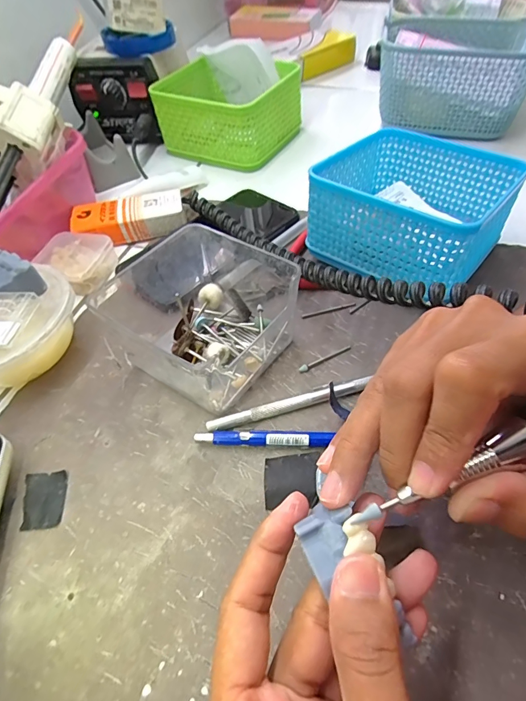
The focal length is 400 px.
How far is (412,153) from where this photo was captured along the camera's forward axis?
35.7cm

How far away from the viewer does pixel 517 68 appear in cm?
39.5

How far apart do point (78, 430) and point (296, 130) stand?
1.406 ft

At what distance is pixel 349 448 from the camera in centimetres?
14.6

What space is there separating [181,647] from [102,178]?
1.438ft

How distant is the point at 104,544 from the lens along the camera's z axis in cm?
21.2

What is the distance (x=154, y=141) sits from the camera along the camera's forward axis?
0.511 meters

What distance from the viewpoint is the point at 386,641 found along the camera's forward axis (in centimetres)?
10.6

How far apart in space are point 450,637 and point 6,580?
0.723ft

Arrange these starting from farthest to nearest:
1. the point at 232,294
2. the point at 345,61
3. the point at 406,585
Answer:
the point at 345,61
the point at 232,294
the point at 406,585

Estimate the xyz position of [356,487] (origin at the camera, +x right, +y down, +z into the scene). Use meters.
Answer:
(0.035, 0.051, 0.141)

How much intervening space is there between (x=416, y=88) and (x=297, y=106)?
0.133m

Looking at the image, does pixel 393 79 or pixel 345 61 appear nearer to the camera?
pixel 393 79

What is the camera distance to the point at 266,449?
23.6 cm

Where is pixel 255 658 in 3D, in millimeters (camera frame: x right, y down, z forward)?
(-2, 103, 125)

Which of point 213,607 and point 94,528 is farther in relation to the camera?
point 94,528

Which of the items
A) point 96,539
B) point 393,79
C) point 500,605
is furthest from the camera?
point 393,79

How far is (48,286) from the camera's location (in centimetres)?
29.3

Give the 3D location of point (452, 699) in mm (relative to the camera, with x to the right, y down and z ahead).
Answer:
(81, 149, 151)

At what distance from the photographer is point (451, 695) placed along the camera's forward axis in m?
0.152

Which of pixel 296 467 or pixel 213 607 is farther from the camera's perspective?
pixel 296 467

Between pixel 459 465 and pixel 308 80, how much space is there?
25.15 inches

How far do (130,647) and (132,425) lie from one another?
121mm
